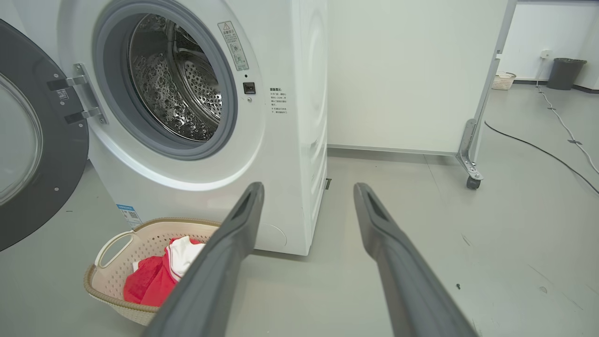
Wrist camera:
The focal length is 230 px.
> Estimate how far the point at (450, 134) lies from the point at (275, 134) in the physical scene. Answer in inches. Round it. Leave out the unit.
35
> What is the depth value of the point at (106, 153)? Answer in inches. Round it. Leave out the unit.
23
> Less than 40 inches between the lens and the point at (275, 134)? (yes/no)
Yes
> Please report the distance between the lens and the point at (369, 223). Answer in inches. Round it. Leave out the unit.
4
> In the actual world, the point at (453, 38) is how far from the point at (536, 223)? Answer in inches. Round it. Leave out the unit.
28
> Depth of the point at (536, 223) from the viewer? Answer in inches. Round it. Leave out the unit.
29
